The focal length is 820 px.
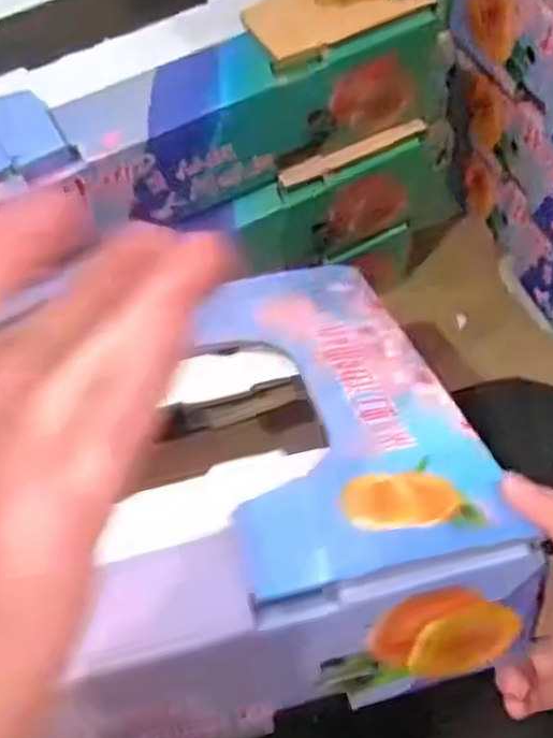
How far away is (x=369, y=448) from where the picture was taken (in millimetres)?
396

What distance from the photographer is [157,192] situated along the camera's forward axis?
573mm

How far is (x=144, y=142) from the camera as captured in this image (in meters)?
0.54

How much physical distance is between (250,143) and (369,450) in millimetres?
281

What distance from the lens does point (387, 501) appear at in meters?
0.37

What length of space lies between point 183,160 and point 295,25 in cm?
11.6

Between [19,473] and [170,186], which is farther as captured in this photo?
[170,186]

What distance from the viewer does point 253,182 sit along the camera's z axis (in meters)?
0.61

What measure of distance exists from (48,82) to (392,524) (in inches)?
14.70

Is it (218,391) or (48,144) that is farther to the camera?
(48,144)

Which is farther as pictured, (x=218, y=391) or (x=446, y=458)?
(x=218, y=391)

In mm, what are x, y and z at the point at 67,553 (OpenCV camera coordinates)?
(-51, 45, 194)

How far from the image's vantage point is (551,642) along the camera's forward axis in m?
0.42

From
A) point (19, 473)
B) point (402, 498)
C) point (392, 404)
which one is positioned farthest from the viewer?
point (392, 404)

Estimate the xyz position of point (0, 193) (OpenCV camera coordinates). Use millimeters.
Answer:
(-167, -104, 504)

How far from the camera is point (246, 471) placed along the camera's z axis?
1.325 ft

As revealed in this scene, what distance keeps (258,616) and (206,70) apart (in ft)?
1.19

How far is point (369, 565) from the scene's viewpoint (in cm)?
34.5

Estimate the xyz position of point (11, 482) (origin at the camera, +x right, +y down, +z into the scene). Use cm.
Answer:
(-6.3, 2.7, 19.2)

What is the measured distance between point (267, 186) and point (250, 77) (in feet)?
0.30

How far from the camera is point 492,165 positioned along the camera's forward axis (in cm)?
78.2

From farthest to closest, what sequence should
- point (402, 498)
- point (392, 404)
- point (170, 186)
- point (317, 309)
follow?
point (170, 186) > point (317, 309) > point (392, 404) > point (402, 498)

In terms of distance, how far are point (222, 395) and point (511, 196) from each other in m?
0.44
